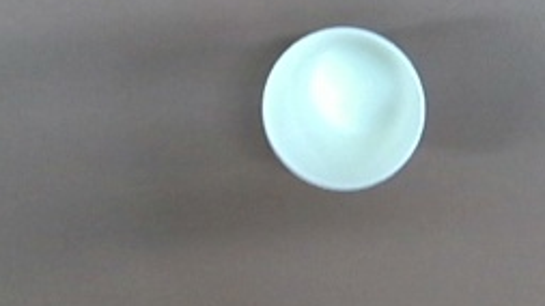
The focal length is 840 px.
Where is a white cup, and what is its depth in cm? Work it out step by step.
Pixel: (345, 93)
Edges: (286, 51), (402, 167)
Apparent span = sqrt((402 - 286)**2 + (167 - 51)**2) = 164 px
Real span ~ 8.1 cm
Distance = focal length * real span / apparent span = 840 * 8.1 / 164 = 41.5 cm
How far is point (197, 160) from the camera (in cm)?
48.5
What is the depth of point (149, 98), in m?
0.482
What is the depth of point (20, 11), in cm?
48.1
